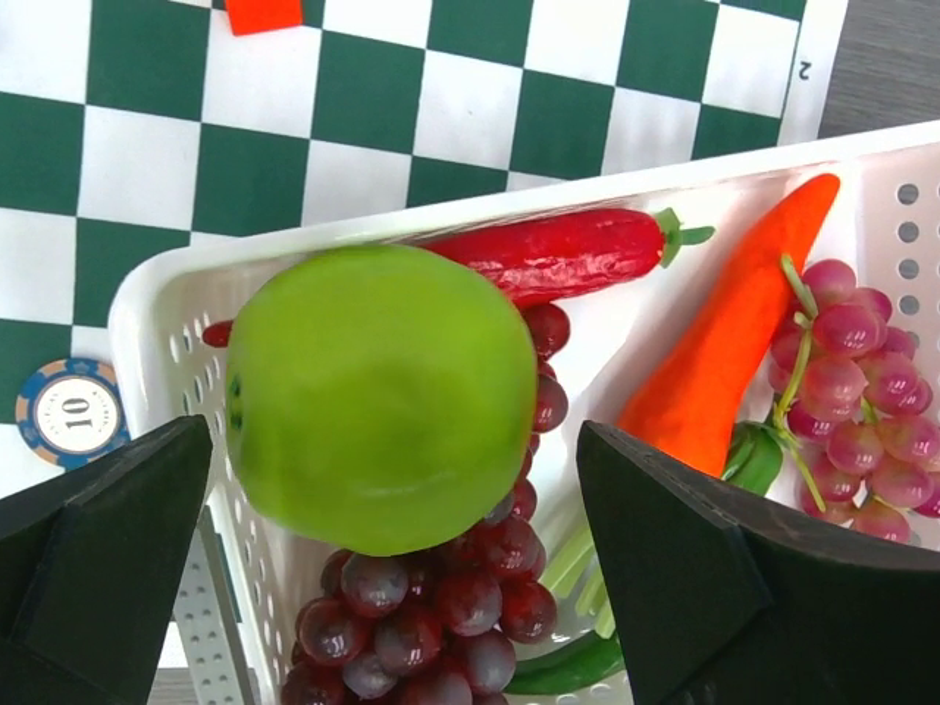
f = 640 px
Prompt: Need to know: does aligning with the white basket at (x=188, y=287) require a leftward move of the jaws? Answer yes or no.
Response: yes

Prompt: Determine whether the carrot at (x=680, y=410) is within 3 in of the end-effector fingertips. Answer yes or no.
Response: no

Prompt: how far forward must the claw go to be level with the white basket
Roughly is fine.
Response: 1 in

